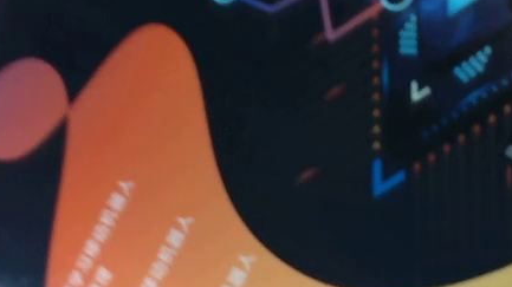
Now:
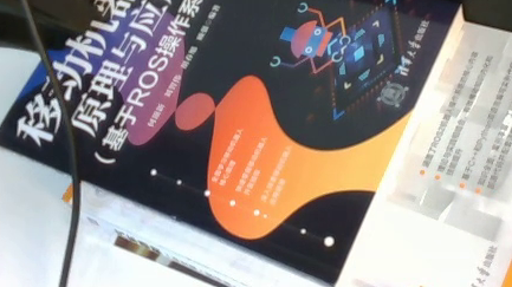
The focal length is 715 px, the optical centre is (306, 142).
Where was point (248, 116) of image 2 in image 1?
[147, 144]
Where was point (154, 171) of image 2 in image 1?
out of view
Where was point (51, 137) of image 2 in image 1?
out of view
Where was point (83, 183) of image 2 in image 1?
out of view
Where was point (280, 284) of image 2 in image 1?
out of view
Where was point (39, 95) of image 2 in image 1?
out of view
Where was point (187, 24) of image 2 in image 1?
out of view
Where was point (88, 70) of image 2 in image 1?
out of view
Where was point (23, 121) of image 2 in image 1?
out of view
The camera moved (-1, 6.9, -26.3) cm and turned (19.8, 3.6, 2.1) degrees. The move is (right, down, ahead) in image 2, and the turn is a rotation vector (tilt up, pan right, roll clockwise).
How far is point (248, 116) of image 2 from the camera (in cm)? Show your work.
Match in image 1: (147, 144)
Lens distortion: small
Without the rotation = (147, 144) rotated by (-19.8, -3.6, -2.1) degrees = (91, 411)
Parallax in y = 411 - 116 = 295 px
Pixels from centre = 411 - 142 = 269 px
Depth = (focal length × move down - pixels from centre × move ahead) / parallax = (715 × 6.9 - 269 × (-26.3)) / 295 = (4933.5 - (-7074.7)) / 295 = 12008.2 / 295 = 40.7 cm
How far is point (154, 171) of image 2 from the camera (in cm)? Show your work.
Match in image 1: out of view, so can't triangulate
Estimated depth ≈ 40.9 cm
